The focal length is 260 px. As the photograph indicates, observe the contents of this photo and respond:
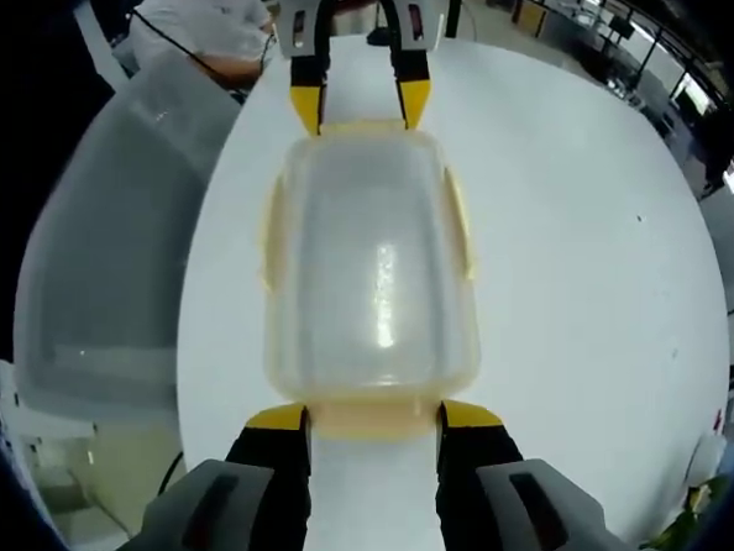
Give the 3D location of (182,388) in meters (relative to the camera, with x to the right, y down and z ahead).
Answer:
(-0.176, 0.106, 0.185)

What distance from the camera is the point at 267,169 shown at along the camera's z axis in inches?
10.02

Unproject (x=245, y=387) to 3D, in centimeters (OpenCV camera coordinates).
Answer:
(-10.2, 9.2, 18.7)

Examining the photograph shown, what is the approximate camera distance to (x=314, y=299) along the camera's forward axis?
16.2cm

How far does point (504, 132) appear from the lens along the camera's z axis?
0.874ft

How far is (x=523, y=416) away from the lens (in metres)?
0.166

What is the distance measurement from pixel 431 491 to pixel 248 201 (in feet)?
1.035

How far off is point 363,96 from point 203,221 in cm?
25.4

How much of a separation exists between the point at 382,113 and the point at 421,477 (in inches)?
14.90

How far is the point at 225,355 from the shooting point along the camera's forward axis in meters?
0.196

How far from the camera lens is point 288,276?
16.8 centimetres

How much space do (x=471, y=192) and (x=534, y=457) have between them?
25.9 centimetres

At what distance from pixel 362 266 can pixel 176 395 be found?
230 millimetres

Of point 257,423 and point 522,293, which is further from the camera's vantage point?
point 522,293

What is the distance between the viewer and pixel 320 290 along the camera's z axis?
6.47 inches

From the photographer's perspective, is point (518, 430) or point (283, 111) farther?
point (283, 111)

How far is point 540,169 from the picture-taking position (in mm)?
246

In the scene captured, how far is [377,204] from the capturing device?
185mm

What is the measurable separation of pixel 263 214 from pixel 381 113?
0.612 ft

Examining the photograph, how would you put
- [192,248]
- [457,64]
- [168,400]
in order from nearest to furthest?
[168,400] → [192,248] → [457,64]

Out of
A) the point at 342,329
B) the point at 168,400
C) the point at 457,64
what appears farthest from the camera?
the point at 457,64

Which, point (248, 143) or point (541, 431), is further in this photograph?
point (248, 143)

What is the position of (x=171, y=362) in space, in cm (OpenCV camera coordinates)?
(-20.9, 9.1, 20.9)
